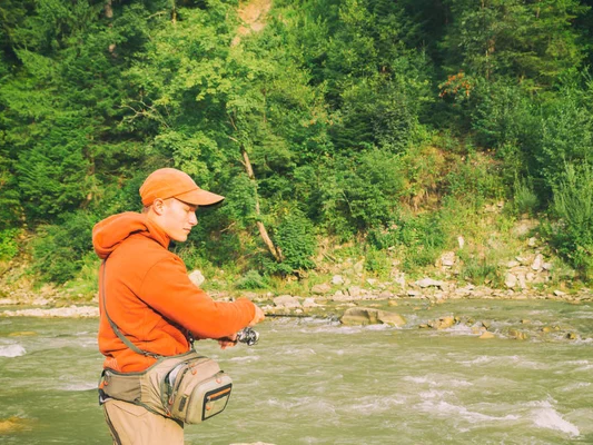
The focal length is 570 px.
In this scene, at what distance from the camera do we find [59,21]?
1049 inches

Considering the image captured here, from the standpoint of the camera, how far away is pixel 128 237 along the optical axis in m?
2.61

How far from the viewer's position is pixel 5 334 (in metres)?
13.1

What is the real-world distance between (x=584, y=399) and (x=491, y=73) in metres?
16.0

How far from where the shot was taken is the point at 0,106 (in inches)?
991

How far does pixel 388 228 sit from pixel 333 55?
900 cm

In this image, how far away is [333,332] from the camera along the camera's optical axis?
1202 cm

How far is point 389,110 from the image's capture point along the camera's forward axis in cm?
2098

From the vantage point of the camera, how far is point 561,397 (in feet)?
23.2

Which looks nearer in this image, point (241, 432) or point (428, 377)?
point (241, 432)

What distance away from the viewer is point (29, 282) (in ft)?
72.7

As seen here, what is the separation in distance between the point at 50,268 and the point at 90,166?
514 cm

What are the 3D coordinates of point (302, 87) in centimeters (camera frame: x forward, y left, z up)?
(2344, -23, 552)

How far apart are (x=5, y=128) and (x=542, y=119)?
70.8 ft

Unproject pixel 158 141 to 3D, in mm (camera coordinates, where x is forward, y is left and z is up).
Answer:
(18472, 4444, 2599)

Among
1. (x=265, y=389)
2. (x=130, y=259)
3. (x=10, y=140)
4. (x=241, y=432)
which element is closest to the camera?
(x=130, y=259)

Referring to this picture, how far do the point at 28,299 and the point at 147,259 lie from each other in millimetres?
20181

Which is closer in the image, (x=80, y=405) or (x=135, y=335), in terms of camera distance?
(x=135, y=335)

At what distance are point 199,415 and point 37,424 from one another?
4942 mm

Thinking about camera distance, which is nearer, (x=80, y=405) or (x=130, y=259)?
(x=130, y=259)

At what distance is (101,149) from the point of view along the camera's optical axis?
78.4 ft

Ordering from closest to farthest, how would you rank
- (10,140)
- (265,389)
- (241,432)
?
1. (241,432)
2. (265,389)
3. (10,140)

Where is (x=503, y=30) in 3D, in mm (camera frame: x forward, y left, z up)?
(19958, -7192, 6670)
